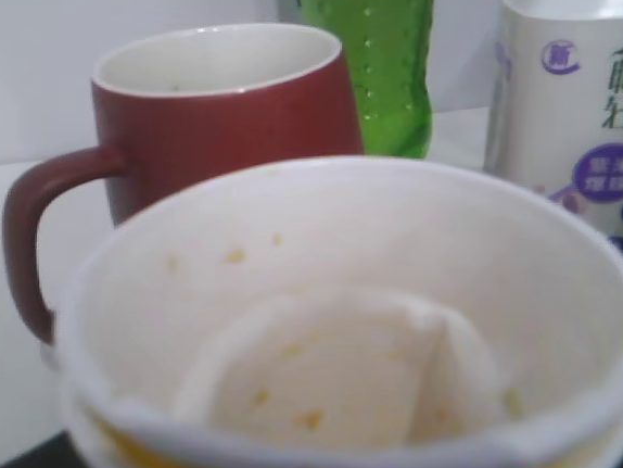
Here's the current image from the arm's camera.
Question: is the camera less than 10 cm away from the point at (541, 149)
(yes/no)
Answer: No

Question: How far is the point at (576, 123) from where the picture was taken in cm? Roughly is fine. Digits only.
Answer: 15

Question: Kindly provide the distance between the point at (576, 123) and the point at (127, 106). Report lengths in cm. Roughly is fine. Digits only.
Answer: 12

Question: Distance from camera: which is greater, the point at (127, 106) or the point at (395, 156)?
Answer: point at (395, 156)

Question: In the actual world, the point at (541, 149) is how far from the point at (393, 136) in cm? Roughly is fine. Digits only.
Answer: 8

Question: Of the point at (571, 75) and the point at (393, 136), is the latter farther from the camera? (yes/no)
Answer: Yes

